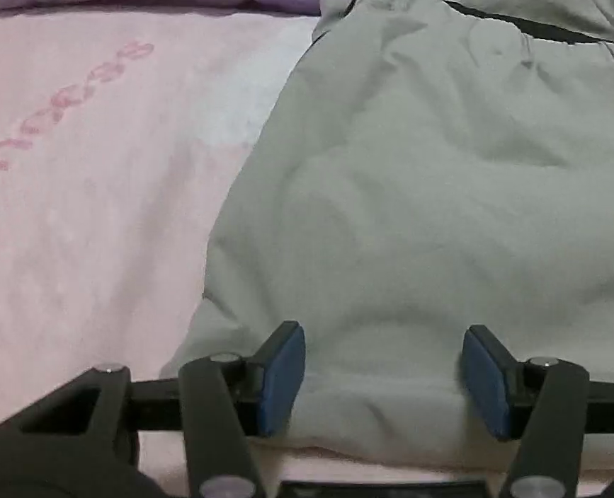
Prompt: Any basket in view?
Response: no

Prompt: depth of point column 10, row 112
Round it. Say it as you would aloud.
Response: twenty-seven centimetres

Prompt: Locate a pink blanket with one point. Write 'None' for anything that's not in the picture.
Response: column 20, row 174

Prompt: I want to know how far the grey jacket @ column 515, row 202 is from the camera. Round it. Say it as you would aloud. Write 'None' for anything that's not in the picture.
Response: eighteen centimetres

